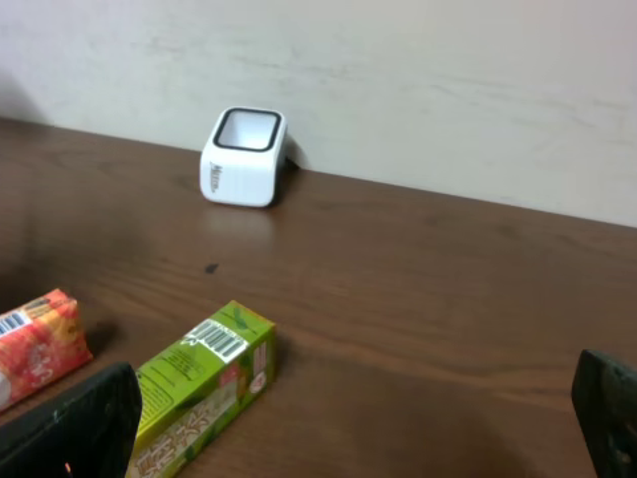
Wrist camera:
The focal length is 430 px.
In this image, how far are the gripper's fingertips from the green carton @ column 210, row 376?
0.151 m.
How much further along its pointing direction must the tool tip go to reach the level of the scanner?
Approx. 0.396 m.
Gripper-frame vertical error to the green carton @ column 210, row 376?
Shift 0.087 m down.
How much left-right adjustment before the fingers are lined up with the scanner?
About 0.118 m to the left, I think.
